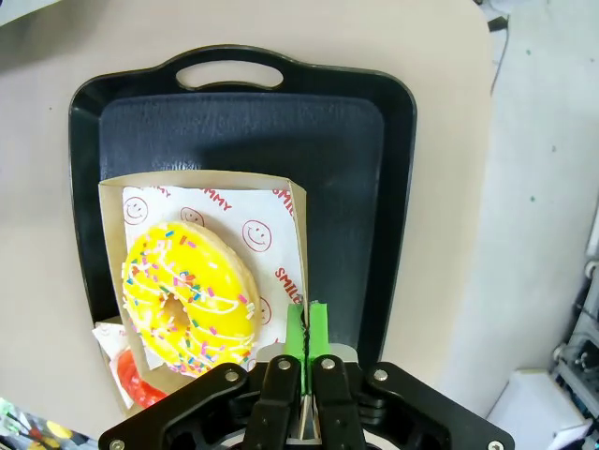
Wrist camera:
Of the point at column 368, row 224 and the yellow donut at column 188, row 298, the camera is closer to the yellow donut at column 188, row 298.
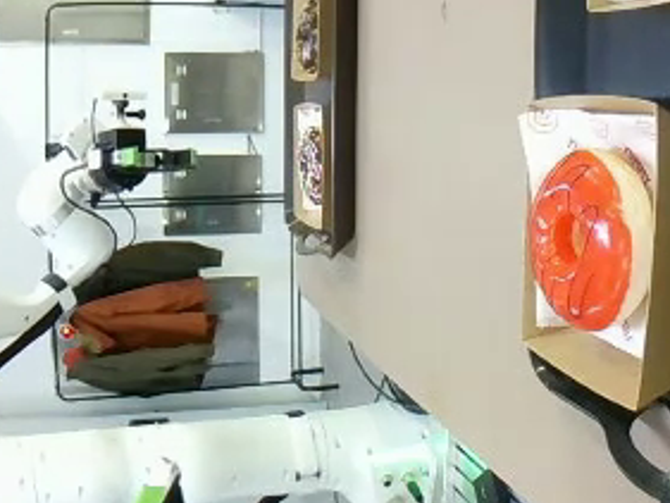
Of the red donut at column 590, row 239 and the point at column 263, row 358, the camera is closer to the red donut at column 590, row 239.
